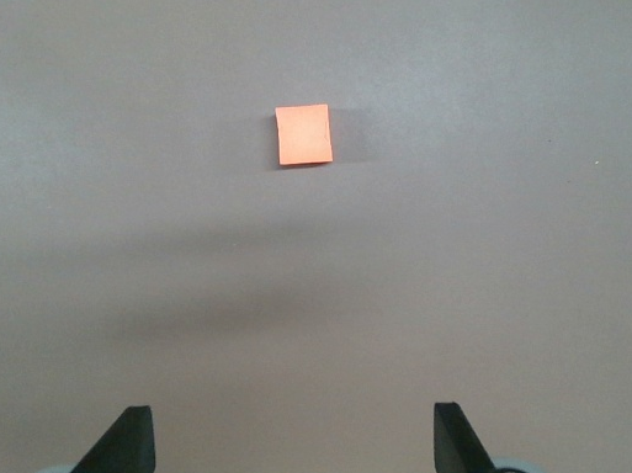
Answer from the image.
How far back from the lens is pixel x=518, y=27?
21.7 in.
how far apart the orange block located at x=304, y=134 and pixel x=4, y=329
19.0 in.
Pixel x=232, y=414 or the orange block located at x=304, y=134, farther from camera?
Pixel x=232, y=414.
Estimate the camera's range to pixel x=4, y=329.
25.3 in.
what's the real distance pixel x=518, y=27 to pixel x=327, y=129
10.1 in.
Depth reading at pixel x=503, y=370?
24.8 in.
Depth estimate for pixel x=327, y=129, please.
21.4 in.
